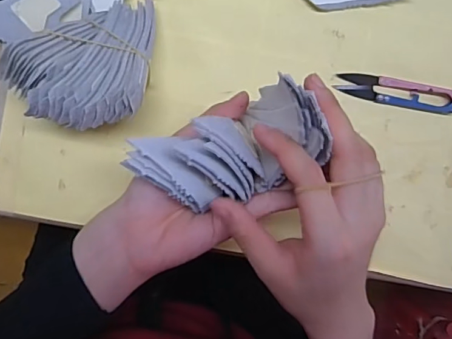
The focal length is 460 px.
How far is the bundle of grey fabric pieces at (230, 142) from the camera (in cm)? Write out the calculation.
Opposite edges: (137, 177), (315, 98)
True span ≈ 11.3 cm
Apparent span = √((315 - 137)² + (177 - 98)²) = 195 px
Distance = focal length × true span / apparent span = 460 × 11.3 / 195 = 26.7 cm
